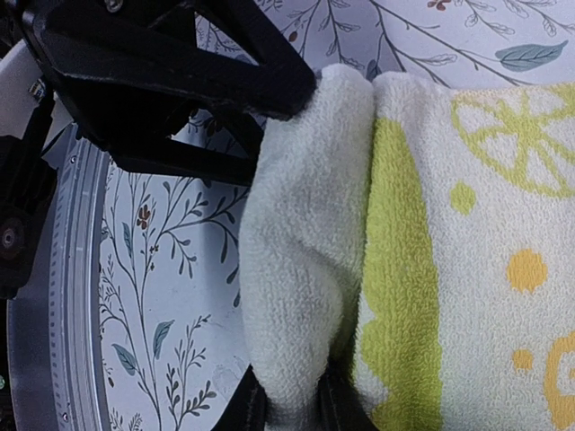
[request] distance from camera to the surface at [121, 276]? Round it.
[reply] 7 in
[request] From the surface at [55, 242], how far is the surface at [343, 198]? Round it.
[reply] 13 in
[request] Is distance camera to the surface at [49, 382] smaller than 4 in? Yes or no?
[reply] no
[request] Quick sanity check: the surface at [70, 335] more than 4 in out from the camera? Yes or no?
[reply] yes
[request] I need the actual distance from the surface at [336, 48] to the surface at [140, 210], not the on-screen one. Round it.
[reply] 6 in
